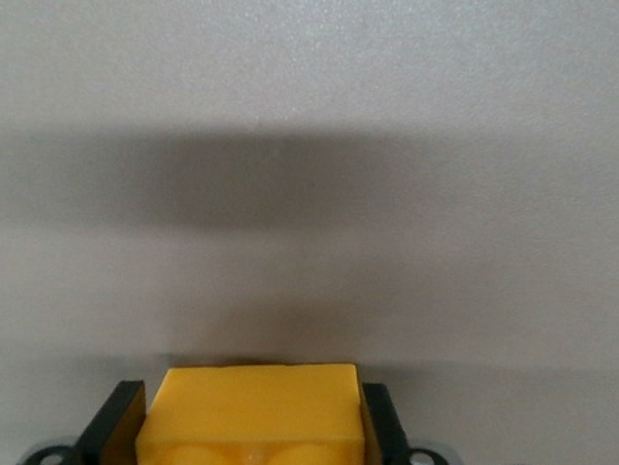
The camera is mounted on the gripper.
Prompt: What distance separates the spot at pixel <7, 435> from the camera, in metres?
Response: It's 0.181m away.

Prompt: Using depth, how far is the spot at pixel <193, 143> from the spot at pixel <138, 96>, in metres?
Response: 0.021m

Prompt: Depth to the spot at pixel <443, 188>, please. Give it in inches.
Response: It's about 6.2in away.

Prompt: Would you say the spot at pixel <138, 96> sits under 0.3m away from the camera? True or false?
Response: True

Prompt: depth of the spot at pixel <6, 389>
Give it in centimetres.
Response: Roughly 17.5cm from the viewpoint.

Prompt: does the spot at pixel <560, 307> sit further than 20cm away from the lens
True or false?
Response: False

